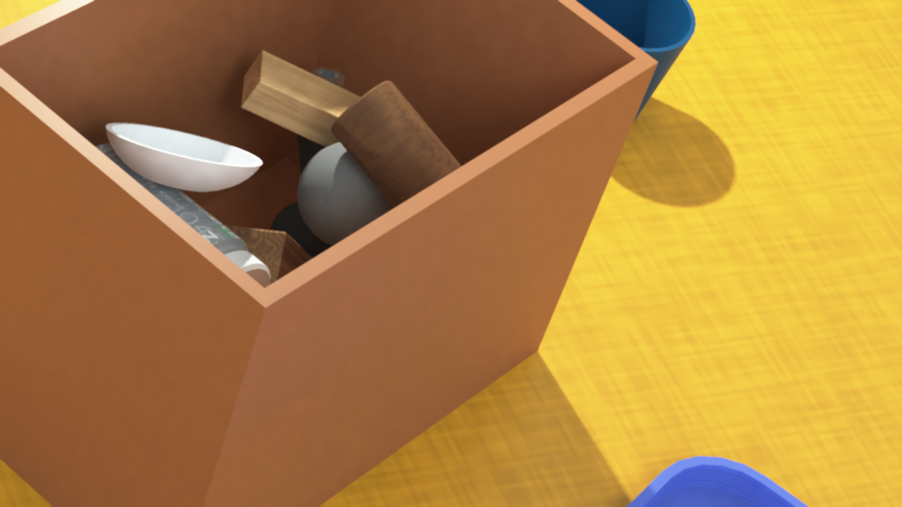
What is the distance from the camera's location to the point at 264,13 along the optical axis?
1456 mm

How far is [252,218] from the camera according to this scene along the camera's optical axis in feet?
5.081

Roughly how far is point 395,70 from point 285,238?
0.164 m

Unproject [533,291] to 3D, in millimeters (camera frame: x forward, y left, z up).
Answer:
(1466, -45, -20)

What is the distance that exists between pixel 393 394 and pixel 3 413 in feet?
0.648

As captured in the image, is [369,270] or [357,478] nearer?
[369,270]

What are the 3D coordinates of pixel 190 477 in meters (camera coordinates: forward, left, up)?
(1.280, 0.123, -0.105)

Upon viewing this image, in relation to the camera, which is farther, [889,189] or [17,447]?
[889,189]

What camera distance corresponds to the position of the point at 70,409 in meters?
1.320

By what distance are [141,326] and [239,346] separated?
0.063 metres

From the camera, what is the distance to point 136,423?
1290mm

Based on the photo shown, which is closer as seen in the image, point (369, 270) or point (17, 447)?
point (369, 270)

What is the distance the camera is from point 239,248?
4.400 feet

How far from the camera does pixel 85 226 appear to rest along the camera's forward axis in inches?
49.23

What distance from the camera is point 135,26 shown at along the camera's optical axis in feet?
4.447

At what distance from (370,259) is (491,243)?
12.9 cm

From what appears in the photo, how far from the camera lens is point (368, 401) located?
137.0 cm
